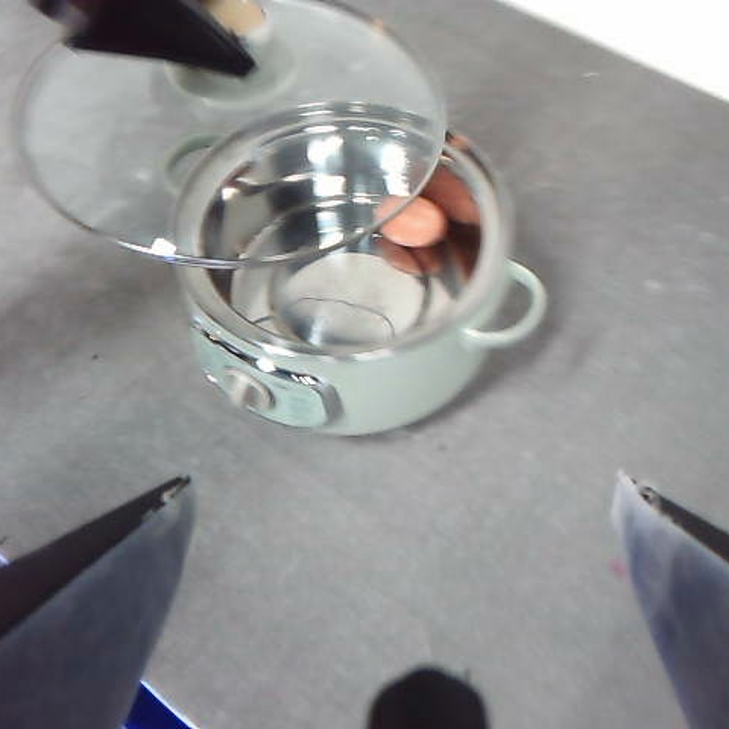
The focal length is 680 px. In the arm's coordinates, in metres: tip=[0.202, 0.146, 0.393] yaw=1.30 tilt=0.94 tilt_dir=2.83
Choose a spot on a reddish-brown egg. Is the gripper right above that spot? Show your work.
Reddish-brown egg: at (416, 220)
Where the gripper would land: (382, 709)
Offset right in the image ≈ 0.014 m
Offset up in the image ≈ 0.346 m
Image right, in the arm's axes = (cos(yaw), sin(yaw)) = (cos(1.30), sin(1.30)) = (0.267, 0.964)
Image up, in the arm's axes = (-sin(yaw), cos(yaw)) = (-0.964, 0.267)
Move = offset right × image right + offset up × image up = 0.014 × (0.267, 0.964) + 0.346 × (-0.964, 0.267) = (-0.330, 0.106) m
Goal = tip + move = (0.202, 0.146) + (-0.330, 0.106) = (-0.128, 0.252) m
Length of the move = √((-0.330)² + 0.106²) = 0.347 m
Lined up (within 0.02 m)? 0.347 ≥ 0.02, so no
